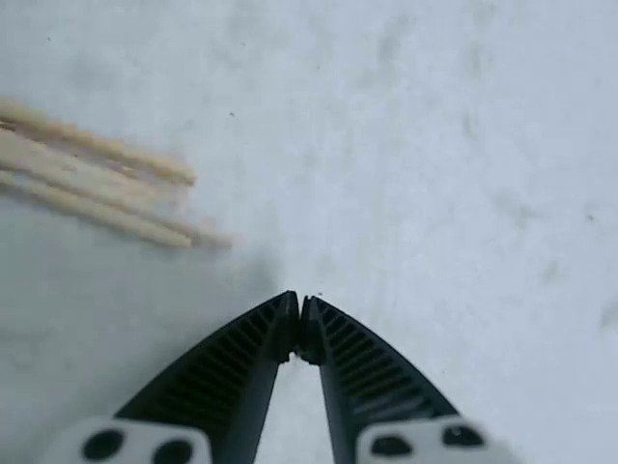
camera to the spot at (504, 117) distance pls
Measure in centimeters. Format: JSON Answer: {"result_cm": 17.3}
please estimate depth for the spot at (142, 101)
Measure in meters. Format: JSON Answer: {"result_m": 0.132}
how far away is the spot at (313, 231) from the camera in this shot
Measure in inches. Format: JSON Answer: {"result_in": 5.8}
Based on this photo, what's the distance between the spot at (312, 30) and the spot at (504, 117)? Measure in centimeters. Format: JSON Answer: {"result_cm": 8.3}
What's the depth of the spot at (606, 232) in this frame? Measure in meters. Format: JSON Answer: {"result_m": 0.188}
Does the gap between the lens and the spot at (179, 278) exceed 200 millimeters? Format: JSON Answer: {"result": false}
